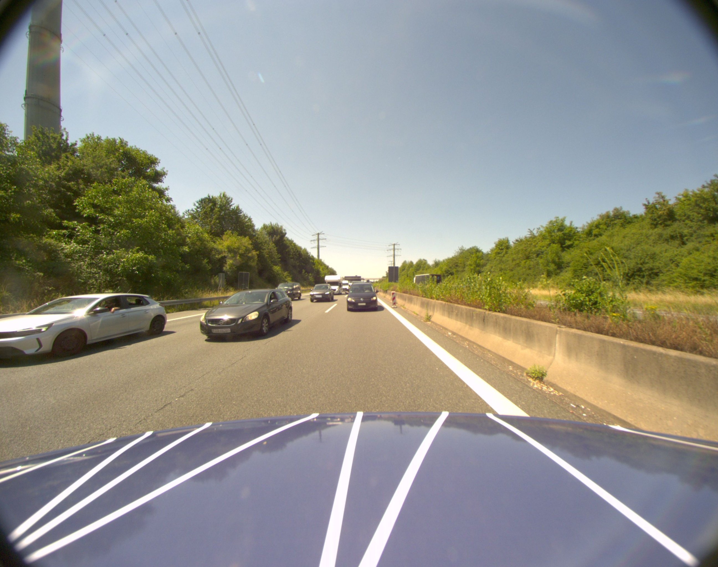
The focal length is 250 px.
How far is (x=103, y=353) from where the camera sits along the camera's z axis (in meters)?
6.71

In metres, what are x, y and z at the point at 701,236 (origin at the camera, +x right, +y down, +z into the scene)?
(27.58, -3.99, 20.39)

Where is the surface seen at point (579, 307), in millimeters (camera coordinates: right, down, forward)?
(4367, 423, 5030)

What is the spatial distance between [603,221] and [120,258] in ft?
194

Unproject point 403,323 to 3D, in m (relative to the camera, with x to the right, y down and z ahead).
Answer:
(1.76, 1.51, 10.29)

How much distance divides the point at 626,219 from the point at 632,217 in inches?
32.0

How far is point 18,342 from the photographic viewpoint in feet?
17.4

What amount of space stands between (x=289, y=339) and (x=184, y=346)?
115 inches

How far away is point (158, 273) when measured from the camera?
1808 centimetres

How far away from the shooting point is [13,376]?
16.7ft

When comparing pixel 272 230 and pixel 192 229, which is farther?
pixel 272 230

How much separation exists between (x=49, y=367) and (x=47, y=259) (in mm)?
16648

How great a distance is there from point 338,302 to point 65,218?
876 inches

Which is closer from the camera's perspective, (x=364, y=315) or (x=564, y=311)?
(x=564, y=311)

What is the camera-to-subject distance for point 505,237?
2295 inches

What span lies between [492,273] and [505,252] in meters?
6.09

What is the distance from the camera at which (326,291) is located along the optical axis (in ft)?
75.1

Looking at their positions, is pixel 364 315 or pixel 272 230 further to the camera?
pixel 272 230

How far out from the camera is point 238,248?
34.1 meters

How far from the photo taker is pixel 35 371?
5360 millimetres

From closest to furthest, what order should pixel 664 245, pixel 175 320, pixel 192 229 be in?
pixel 175 320
pixel 664 245
pixel 192 229

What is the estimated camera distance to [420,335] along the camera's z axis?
7960 mm

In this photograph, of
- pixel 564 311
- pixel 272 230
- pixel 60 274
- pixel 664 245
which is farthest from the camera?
pixel 272 230
